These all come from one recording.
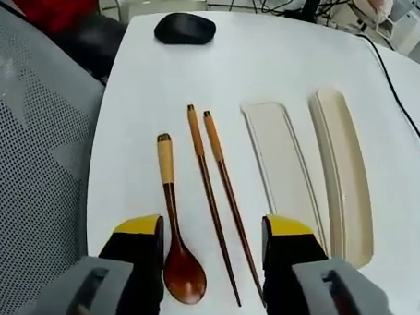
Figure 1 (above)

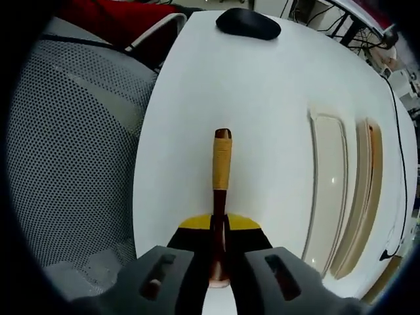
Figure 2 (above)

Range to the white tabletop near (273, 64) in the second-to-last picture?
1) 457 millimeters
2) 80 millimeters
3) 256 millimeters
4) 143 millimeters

3

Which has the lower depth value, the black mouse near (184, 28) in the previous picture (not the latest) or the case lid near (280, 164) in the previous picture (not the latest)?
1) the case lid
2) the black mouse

1

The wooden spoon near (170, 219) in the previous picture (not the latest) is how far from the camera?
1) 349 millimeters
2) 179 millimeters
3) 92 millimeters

2

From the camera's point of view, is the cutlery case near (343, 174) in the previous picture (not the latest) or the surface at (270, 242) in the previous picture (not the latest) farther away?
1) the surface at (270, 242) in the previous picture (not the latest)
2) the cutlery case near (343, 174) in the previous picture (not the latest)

2

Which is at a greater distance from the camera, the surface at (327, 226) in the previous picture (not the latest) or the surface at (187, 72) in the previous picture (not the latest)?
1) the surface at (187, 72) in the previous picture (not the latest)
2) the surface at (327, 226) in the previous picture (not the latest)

1

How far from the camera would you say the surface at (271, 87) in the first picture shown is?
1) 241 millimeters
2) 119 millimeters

1

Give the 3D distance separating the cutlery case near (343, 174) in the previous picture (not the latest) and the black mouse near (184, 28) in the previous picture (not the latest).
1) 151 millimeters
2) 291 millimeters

2

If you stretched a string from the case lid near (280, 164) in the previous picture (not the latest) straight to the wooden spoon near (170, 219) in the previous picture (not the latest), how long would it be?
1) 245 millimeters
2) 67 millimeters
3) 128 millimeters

3

